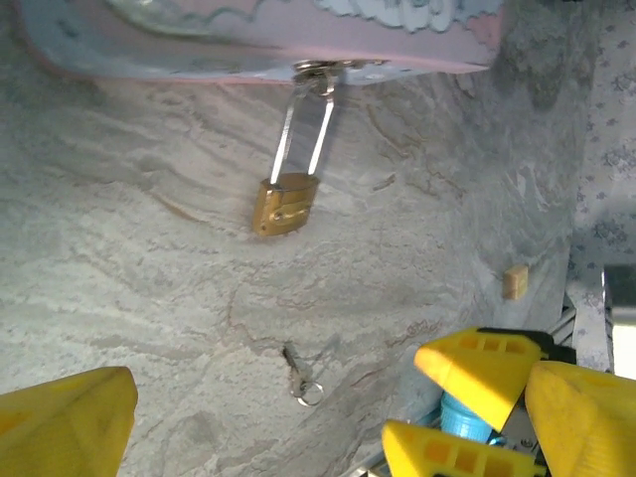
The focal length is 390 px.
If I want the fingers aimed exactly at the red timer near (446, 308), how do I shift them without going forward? I can't tell, because I don't see any red timer.
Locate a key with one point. (298, 373)
